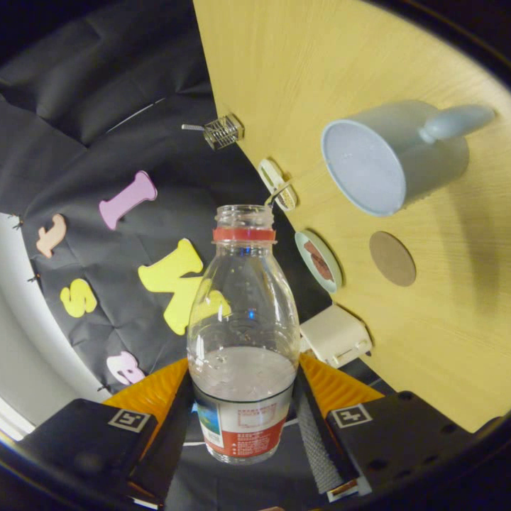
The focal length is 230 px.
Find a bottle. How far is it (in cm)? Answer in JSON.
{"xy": [244, 323], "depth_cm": 9.7}
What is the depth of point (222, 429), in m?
0.092
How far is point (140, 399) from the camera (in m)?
0.080
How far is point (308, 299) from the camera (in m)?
0.804
